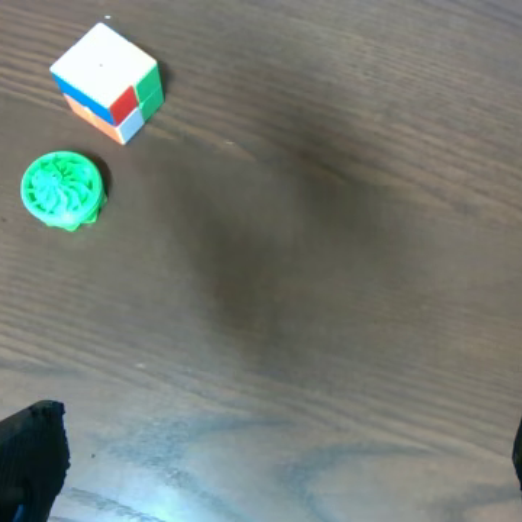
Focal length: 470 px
the green round toy near <64, 196> physical width ... 54 mm
the green round toy near <64, 196> camera depth ... 314 mm
